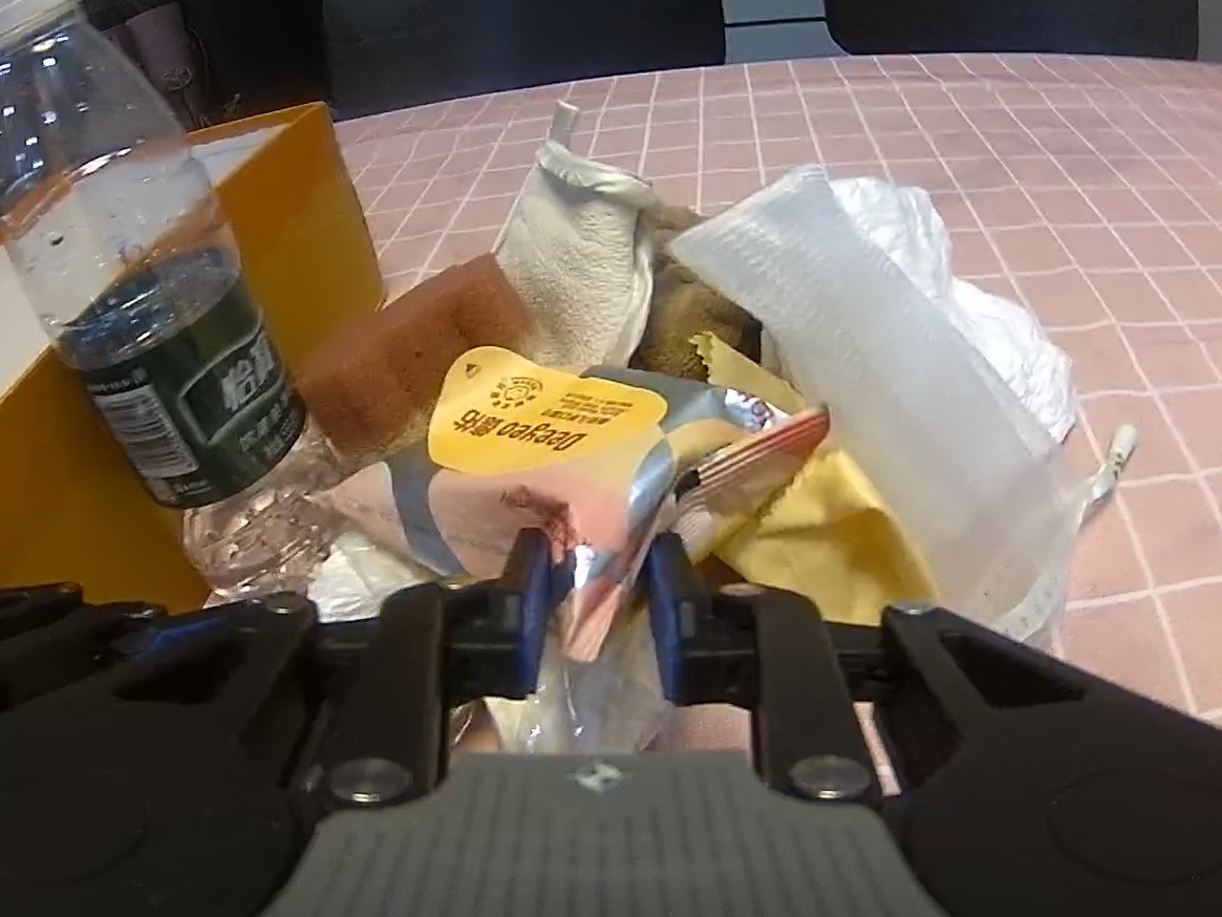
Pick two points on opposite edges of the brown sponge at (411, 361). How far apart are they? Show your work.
Actual size ≈ 7.4 cm
Opposite edges: (316, 424), (516, 293)
Apparent size = √((516 − 316)² + (424 − 293)²) = 239 px
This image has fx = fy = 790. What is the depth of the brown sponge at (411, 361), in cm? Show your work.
Distance from the camera = focal length × actual size ÷ apparent size = 790 × 7.4 ÷ 239 = 24.5 cm
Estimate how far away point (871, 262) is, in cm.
20.6
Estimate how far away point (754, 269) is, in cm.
20.5
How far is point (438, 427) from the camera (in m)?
0.206
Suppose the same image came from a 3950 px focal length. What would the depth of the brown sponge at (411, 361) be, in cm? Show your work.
Distance from the camera = focal length × actual size ÷ apparent size = 3950 × 7.4 ÷ 239 = 122.3 cm
